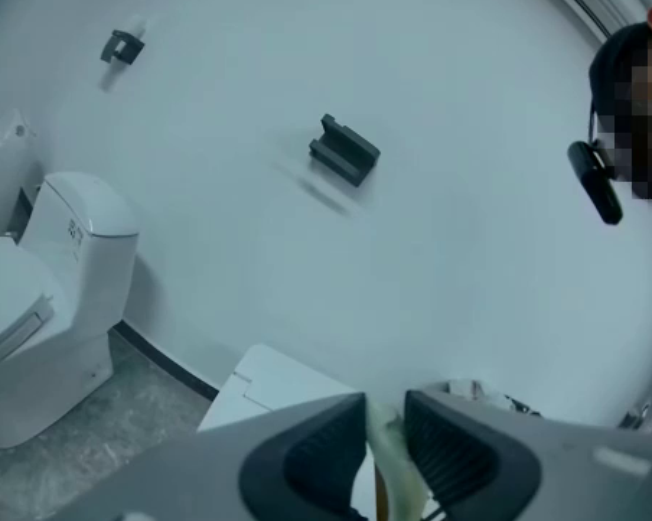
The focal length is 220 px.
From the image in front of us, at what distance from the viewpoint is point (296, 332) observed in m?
0.715

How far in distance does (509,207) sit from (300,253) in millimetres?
703

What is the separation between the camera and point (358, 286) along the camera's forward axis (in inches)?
26.15

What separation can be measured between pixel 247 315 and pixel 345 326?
0.333 meters

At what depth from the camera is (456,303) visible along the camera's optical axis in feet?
2.060

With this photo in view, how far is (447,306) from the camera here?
63.4 cm

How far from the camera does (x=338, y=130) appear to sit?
521mm

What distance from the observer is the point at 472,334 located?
24.99 inches

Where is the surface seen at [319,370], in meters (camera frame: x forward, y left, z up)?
(0.732, 0.036, -0.393)

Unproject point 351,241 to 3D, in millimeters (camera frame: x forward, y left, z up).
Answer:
(647, -74, 57)

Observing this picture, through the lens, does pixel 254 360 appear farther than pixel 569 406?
No

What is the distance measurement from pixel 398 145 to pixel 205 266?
71.3 cm

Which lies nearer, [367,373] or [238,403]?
[238,403]

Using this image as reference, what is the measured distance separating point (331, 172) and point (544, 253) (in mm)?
811

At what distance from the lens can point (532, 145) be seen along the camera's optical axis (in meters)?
0.500

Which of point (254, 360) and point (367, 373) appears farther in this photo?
point (367, 373)

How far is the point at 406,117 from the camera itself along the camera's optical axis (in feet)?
1.852
